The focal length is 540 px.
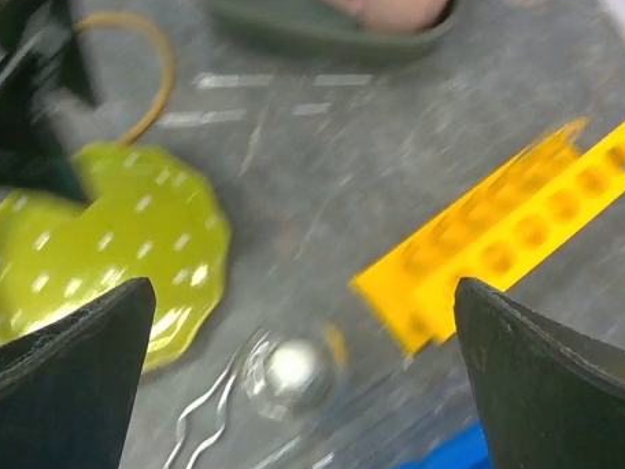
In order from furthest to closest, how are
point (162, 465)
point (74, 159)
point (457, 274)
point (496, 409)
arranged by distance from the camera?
1. point (162, 465)
2. point (457, 274)
3. point (74, 159)
4. point (496, 409)

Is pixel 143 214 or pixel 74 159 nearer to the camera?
pixel 74 159

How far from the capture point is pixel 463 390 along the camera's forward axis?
0.427 m

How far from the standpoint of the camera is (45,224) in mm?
437

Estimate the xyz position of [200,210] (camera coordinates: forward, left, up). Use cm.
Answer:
(44.2, 9.2, 2.0)

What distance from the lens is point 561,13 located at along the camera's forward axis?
1.759 feet

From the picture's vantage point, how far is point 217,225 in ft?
1.421

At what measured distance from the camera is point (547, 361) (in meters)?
0.093

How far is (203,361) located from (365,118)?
25.5 cm

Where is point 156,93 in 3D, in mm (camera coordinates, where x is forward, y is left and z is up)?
(487, 143, 129)

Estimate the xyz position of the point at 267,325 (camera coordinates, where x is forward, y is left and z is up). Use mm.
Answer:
(433, 36, -73)

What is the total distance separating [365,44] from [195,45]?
167mm

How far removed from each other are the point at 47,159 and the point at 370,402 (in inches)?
11.45

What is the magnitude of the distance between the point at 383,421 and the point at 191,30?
0.392 metres

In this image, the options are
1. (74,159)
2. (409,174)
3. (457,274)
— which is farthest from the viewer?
(409,174)

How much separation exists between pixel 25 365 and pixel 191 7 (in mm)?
497

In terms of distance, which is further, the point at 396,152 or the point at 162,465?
the point at 396,152

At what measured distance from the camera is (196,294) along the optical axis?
16.79 inches

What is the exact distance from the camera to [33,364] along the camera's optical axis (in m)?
0.089

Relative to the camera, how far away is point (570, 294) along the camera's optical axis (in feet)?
1.488

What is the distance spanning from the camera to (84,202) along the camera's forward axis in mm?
289

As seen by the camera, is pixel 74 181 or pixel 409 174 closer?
pixel 74 181
